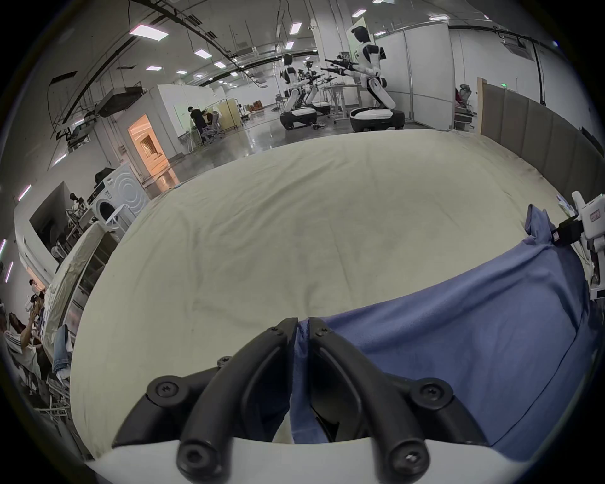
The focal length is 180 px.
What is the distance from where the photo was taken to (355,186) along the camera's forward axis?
34.6 centimetres

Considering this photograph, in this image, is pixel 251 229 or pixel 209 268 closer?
pixel 209 268

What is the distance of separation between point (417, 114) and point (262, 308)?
3610mm

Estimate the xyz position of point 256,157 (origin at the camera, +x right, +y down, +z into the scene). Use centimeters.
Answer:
(-18.3, -33.7, 64.1)

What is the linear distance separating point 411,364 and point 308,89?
525.9 centimetres

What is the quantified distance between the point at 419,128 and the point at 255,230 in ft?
10.690

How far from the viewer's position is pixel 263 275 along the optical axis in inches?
9.36

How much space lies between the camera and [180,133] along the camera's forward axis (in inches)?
185.28

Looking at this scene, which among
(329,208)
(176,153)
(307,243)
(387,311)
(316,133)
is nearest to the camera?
(387,311)

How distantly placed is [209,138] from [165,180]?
281.6cm

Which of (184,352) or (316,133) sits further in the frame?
(316,133)

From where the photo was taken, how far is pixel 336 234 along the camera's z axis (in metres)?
0.263

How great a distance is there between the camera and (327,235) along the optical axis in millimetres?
264

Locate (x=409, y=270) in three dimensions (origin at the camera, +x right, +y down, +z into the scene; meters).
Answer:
(0.131, 0.034, 0.195)

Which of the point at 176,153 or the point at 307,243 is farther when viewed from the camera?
the point at 176,153

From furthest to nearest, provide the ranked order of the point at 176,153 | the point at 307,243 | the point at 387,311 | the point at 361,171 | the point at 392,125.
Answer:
1. the point at 176,153
2. the point at 392,125
3. the point at 361,171
4. the point at 307,243
5. the point at 387,311

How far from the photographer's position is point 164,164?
5229mm

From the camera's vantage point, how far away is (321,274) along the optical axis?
0.721 ft

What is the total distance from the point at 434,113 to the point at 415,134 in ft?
8.043

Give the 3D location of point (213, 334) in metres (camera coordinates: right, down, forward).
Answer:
(-0.111, 0.115, 0.188)

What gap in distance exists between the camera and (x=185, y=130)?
16.141ft

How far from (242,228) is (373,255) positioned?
234 mm

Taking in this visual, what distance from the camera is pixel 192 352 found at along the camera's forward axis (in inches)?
6.78
